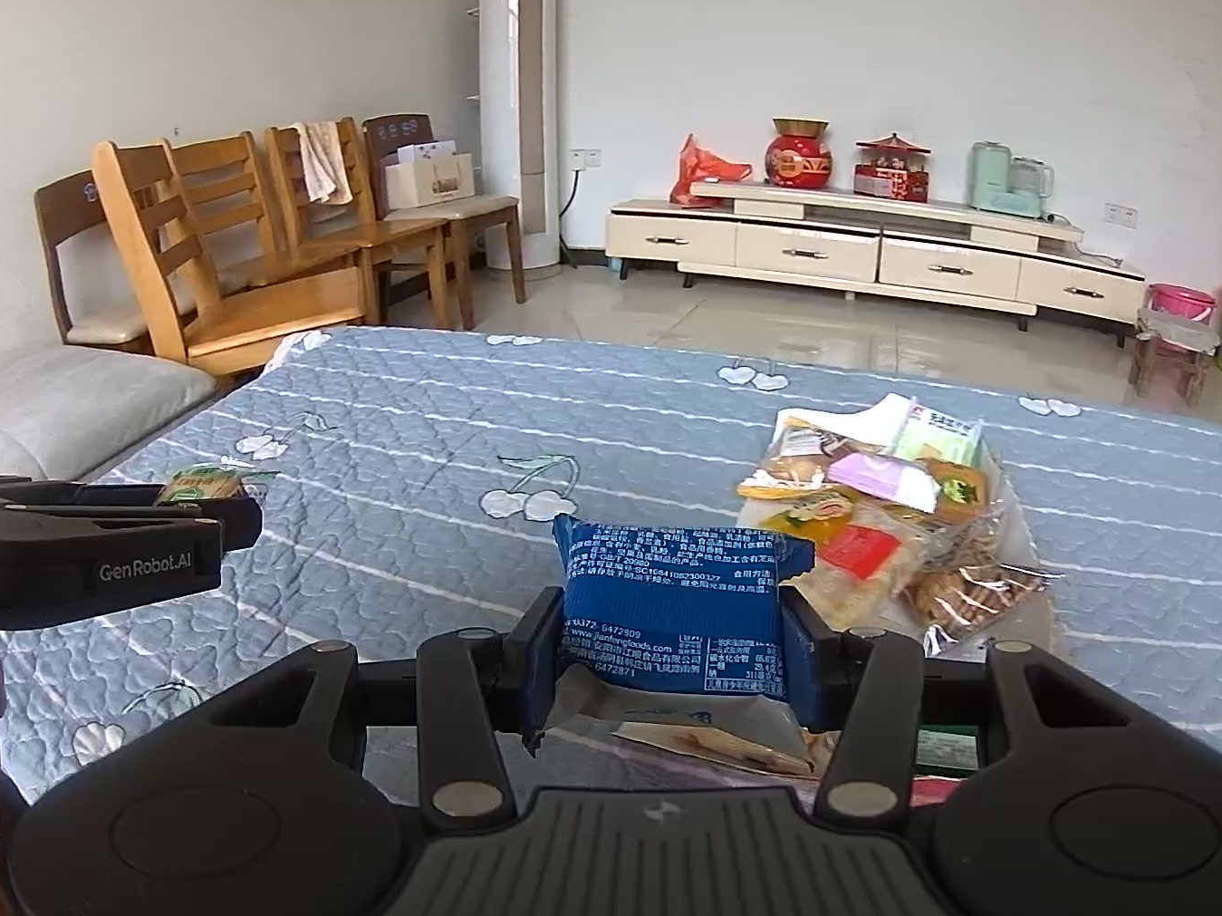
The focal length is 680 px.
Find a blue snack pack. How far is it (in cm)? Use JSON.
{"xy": [663, 609], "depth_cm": 12.2}
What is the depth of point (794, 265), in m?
2.68
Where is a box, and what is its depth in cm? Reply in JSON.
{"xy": [412, 183], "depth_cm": 222.0}
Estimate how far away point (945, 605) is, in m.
0.30
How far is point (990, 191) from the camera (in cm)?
241.5
